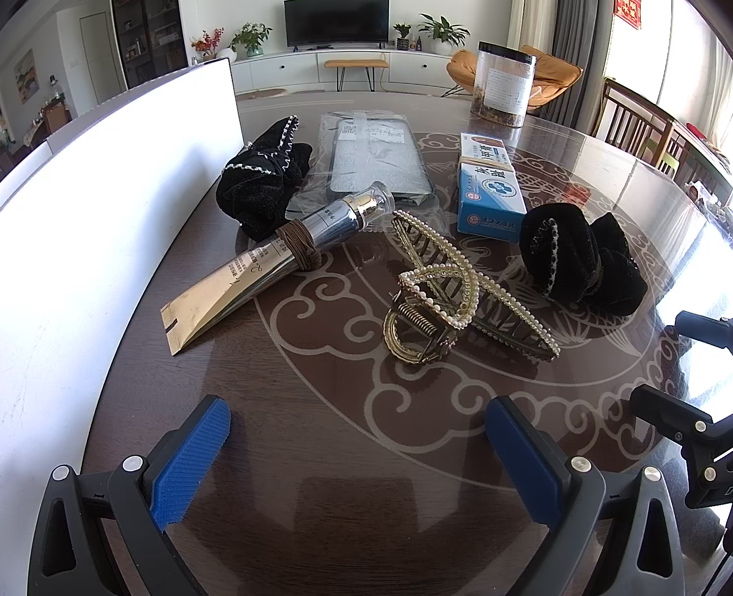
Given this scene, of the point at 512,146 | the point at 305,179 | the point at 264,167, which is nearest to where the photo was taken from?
the point at 264,167

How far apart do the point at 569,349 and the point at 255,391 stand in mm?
157

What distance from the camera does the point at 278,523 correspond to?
85 mm

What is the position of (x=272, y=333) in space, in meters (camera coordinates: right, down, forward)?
(-0.044, 0.016, 0.136)

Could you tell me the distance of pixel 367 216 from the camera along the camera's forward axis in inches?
6.29

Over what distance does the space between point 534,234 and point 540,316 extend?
45 mm

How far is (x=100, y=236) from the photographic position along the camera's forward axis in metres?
0.107

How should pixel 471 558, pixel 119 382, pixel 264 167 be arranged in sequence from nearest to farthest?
pixel 471 558, pixel 119 382, pixel 264 167

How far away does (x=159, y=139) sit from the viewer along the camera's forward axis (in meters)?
0.141

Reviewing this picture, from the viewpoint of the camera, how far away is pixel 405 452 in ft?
0.343

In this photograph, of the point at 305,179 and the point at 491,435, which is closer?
the point at 491,435

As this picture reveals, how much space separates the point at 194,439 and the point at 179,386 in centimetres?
5.4

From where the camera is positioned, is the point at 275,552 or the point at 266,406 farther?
the point at 266,406

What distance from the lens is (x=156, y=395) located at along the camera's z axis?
0.367 ft

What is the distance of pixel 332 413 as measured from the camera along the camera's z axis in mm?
114

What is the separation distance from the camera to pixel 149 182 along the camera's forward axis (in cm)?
14.1

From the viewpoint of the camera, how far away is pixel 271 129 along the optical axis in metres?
0.186

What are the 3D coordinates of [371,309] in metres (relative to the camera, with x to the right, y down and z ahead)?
(0.002, 0.005, 0.146)

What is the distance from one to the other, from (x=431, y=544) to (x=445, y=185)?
0.230 meters

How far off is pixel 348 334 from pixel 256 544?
99mm

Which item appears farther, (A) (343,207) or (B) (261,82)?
(B) (261,82)

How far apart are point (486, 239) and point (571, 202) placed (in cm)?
13.8

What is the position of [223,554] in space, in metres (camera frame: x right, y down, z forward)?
(-0.053, 0.096, 0.074)
